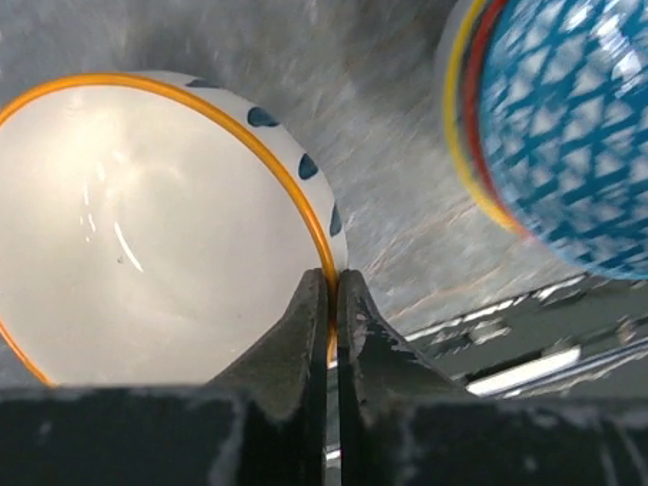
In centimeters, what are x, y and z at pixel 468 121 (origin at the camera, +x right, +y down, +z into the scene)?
(4.7, -4.0, 18.0)

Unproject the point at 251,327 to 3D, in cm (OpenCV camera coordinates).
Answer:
(-2.3, 2.7, 18.4)

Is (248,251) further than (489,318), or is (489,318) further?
(489,318)

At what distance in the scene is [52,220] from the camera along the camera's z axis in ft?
0.578

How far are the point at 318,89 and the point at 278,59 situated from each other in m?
0.022

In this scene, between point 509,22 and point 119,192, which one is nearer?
point 509,22

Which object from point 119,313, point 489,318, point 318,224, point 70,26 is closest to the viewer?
point 318,224

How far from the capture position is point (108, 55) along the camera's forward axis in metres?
0.237

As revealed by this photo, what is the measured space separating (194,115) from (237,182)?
0.024 m

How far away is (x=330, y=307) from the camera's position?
0.127m

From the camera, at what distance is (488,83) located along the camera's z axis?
6.60 inches

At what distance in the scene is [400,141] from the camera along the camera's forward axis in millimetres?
266

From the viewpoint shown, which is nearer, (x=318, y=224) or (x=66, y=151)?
(x=318, y=224)

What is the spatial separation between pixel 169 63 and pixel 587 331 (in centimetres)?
27.1

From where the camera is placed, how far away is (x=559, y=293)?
12.34 inches

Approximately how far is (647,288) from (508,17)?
0.228m

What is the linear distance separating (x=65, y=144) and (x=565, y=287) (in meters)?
0.265

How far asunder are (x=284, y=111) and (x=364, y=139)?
40mm

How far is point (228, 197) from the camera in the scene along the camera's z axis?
0.171 metres

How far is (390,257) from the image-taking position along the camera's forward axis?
11.53 inches

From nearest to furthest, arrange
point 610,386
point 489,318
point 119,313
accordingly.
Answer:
1. point 119,313
2. point 489,318
3. point 610,386

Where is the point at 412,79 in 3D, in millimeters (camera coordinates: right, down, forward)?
(41, -76, 254)

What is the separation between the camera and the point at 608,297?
318 millimetres
